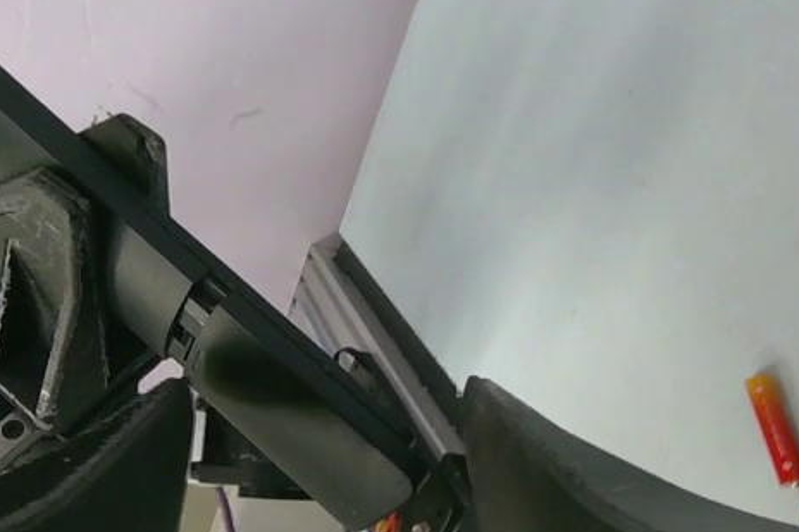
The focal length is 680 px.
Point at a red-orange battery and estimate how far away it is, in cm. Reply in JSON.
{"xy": [763, 388], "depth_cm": 26.1}
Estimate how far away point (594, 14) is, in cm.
39.5
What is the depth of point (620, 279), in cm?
34.7
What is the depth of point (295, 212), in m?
0.73
